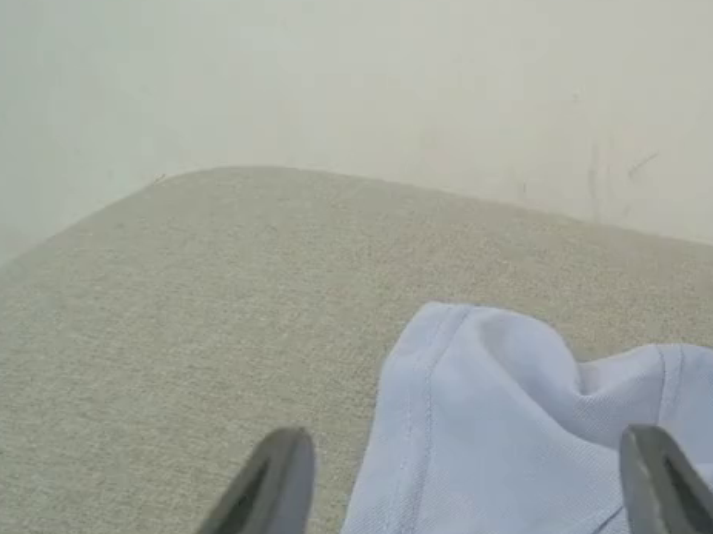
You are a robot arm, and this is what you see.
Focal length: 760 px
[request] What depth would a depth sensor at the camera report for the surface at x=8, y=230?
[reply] 37.8 inches
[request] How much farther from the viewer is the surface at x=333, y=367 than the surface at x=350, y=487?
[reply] 2.5 inches
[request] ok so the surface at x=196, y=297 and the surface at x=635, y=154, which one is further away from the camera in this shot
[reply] The surface at x=635, y=154
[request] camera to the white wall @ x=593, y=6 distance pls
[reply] 22.7 inches
